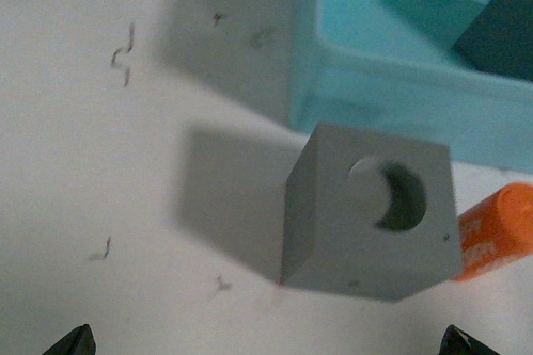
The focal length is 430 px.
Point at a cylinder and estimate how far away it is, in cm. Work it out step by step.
Position in the image: (505, 230)
Opposite edges: (488, 198), (513, 261)
Apparent size = √((513 − 488)² + (261 − 198)²) = 68 px
True size ≈ 4.6 cm
Distance = focal length × true size / apparent size = 430 × 4.6 / 68 = 29.1 cm
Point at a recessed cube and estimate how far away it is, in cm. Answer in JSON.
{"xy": [370, 212], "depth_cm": 26.7}
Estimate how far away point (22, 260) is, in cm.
30.3
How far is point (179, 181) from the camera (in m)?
0.339
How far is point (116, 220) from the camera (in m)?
0.321
